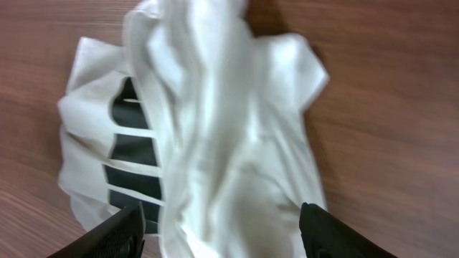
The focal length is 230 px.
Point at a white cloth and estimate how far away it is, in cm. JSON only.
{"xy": [228, 85], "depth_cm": 15.9}
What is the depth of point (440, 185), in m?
0.161
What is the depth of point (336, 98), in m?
0.179
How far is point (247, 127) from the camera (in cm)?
16.3
